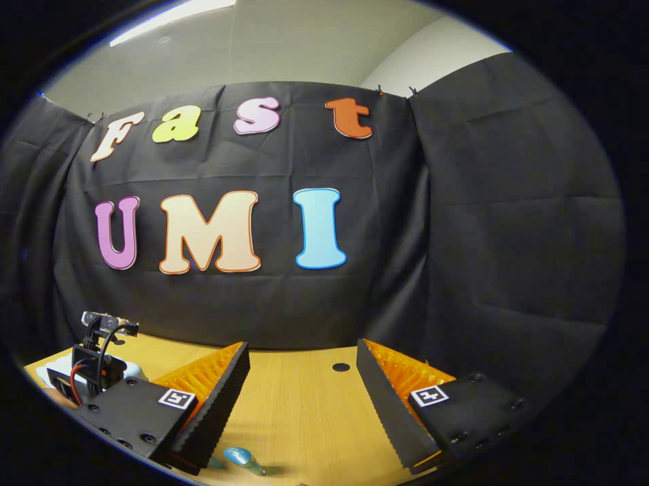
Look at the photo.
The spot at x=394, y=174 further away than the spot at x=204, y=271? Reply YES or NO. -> YES
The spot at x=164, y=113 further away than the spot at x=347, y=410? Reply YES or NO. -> YES
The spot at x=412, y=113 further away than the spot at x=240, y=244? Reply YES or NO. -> YES
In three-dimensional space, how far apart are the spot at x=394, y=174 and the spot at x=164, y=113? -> 118.5 cm
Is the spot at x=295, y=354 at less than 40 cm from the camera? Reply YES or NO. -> NO
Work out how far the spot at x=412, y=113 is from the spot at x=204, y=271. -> 131.2 cm
